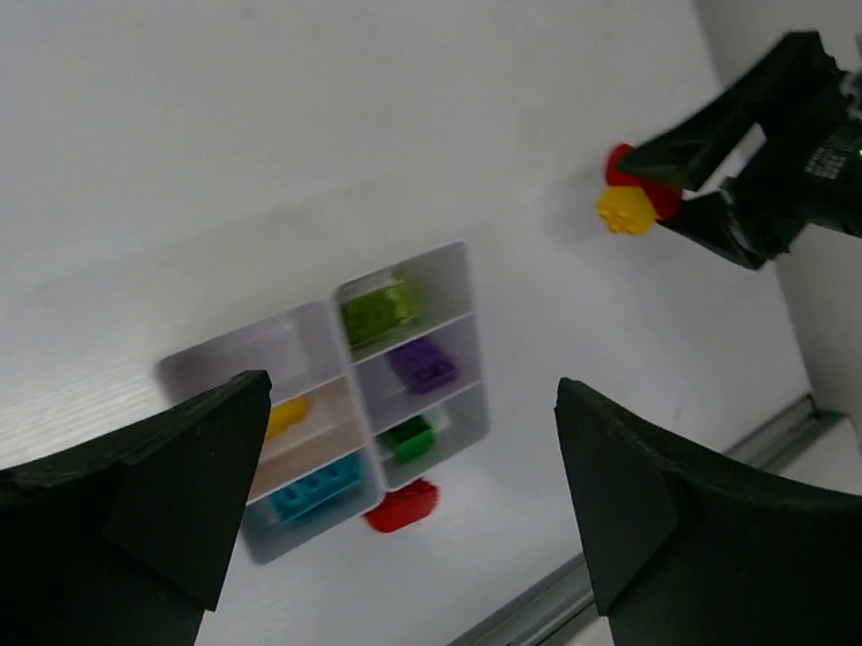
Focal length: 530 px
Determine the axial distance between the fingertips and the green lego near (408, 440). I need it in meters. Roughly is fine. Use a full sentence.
To be level with the green lego near (408, 440), the gripper must still advance 0.11 meters.
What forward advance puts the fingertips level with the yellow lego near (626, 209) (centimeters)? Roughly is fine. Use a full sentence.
For the fingertips to be even with the yellow lego near (626, 209), the arm must advance 23 centimeters.
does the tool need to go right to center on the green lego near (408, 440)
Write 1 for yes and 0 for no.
0
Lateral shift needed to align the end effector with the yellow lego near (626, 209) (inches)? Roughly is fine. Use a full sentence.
The lateral shift required before the jaws line up with the yellow lego near (626, 209) is 6 inches right.
